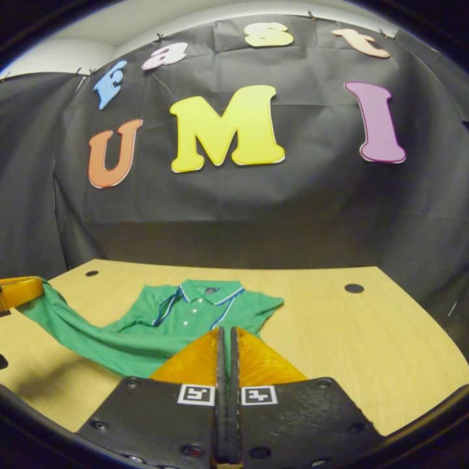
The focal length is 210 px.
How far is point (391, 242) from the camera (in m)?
0.480
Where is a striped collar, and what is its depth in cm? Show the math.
Pixel: (193, 287)
Edges: (181, 291), (238, 293)
Size in pixels = sqrt((238 - 181)^2 + (293 - 291)^2) = 57 px
Actual size: about 14.0 cm
Depth = focal length * actual size / size in pixels = 210 * 14.0 / 57 = 51.6 cm
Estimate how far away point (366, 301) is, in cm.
38.4
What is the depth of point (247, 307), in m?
0.422
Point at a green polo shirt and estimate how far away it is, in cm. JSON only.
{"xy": [175, 313], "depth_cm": 41.1}
